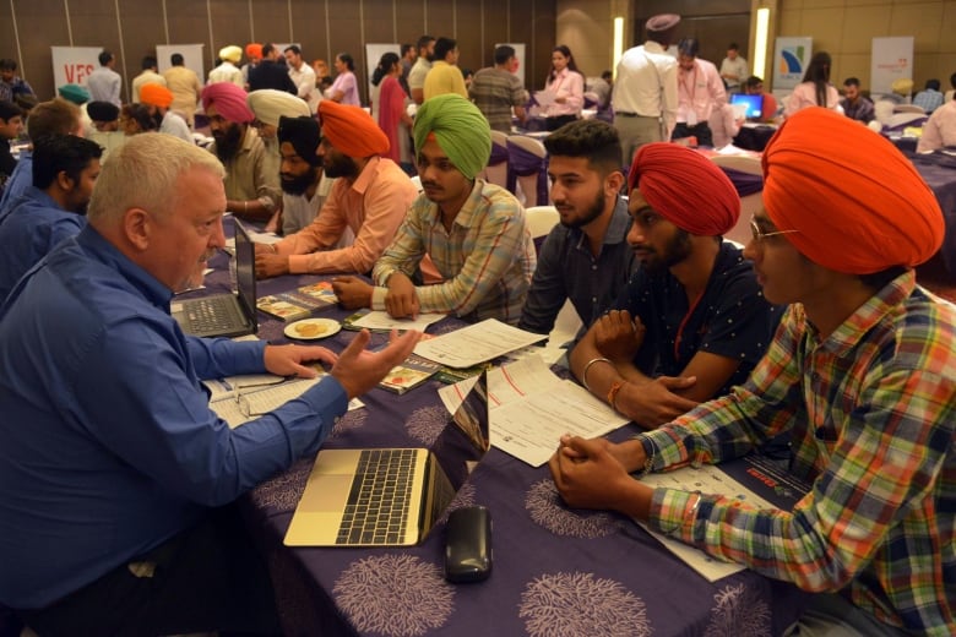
Is the camera closer to the black laptop at (224, 303) than to the man wearing eyeglasses at (826, 398)? Return a boolean.
False
I'd like the distance from the camera to the surface at (532, 446). Report lengths in cm. Leave out the unit.
215
Give the depth of the young man with maroon turban at (678, 297) relative to the camera. Report lengths in cm. Leave out the unit.
254
Which is farther out, the young man with green turban at (452, 229) or the laptop keyboard at (375, 501)?
young man with green turban
